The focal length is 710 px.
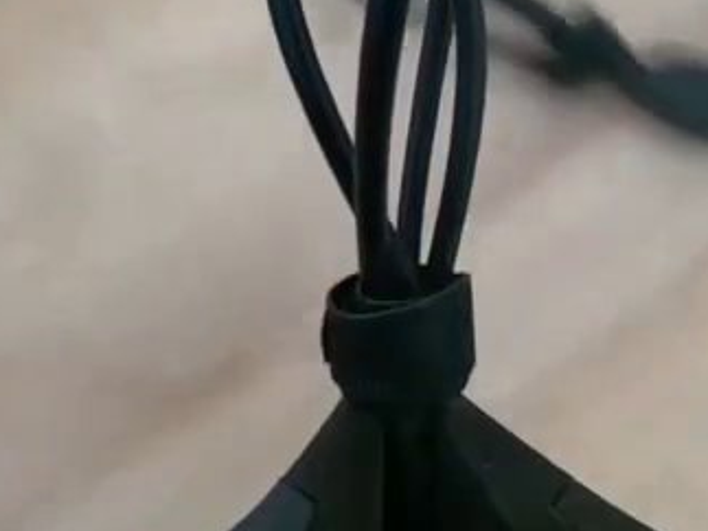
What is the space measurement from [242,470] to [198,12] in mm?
120

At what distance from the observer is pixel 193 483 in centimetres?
18.1

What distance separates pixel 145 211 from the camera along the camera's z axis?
18.2 centimetres

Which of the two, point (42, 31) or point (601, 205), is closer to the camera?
point (42, 31)

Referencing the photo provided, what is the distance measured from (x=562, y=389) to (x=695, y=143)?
82mm

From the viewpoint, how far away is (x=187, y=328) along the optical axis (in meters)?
0.183

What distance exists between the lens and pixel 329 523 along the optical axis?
0.065m

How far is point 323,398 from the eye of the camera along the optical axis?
0.188m

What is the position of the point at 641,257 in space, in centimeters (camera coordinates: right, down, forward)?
(8.3, -0.2, 20.6)

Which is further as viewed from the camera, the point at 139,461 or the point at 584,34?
the point at 584,34

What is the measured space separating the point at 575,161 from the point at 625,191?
1.8 cm

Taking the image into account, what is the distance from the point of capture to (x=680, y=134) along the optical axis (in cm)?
20.9

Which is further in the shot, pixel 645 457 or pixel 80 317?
pixel 645 457

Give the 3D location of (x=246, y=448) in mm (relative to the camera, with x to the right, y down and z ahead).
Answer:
(-28, 48, 184)

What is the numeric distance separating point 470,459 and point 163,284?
0.395 feet

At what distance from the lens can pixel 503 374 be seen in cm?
19.7

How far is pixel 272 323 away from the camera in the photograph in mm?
187
